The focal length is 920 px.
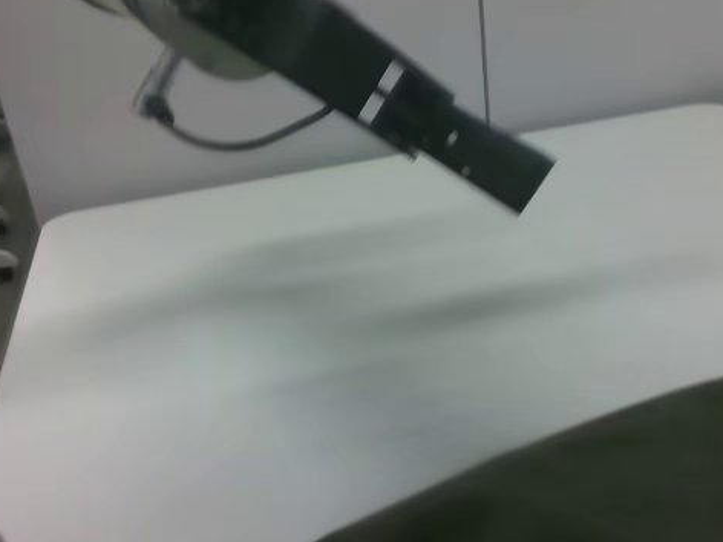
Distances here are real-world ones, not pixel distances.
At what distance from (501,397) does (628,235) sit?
205 millimetres

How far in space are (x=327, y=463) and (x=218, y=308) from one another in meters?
0.186

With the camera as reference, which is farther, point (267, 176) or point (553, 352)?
point (267, 176)

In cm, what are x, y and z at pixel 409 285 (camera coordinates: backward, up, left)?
(-56.0, -0.9, -2.9)

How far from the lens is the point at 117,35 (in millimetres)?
737

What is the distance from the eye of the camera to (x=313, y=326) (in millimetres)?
526

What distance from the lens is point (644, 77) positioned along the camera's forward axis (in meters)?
0.842

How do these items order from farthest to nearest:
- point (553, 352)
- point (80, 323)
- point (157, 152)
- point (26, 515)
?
point (157, 152) → point (80, 323) → point (553, 352) → point (26, 515)

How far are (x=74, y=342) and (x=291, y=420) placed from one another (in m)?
0.172

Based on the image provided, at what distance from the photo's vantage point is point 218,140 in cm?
78.9

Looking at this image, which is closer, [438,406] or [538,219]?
[438,406]

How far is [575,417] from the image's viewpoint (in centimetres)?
41.2

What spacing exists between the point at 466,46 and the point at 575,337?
0.392 m

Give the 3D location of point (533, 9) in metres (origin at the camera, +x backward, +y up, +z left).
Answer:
(-0.797, 0.221, -0.146)

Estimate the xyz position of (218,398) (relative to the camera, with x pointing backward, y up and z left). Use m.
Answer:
(-0.465, -0.064, 0.072)

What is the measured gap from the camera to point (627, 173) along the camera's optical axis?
69.4 centimetres

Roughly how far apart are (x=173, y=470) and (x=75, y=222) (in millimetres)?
377

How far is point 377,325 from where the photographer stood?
20.41 inches

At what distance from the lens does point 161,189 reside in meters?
0.794

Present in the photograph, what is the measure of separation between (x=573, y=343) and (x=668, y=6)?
1.532 feet

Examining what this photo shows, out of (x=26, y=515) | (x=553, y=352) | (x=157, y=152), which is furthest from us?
(x=157, y=152)

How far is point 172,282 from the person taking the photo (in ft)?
1.995

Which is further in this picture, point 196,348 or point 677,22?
point 677,22
